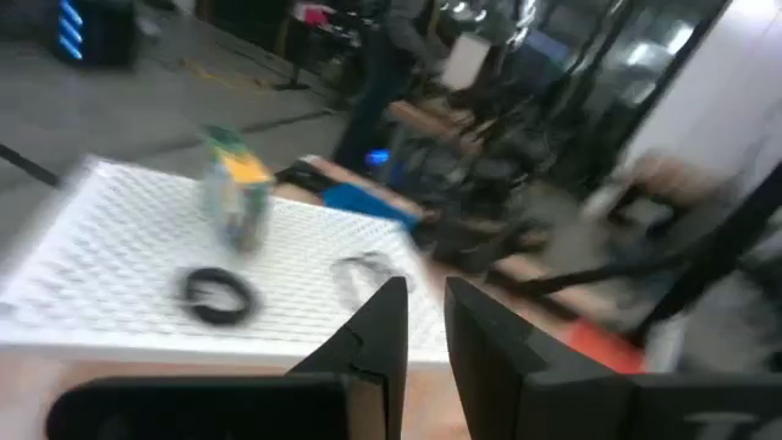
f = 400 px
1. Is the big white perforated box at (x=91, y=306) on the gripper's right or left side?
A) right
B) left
B
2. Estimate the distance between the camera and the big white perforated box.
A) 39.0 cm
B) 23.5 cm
B
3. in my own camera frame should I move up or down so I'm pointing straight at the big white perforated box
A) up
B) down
B
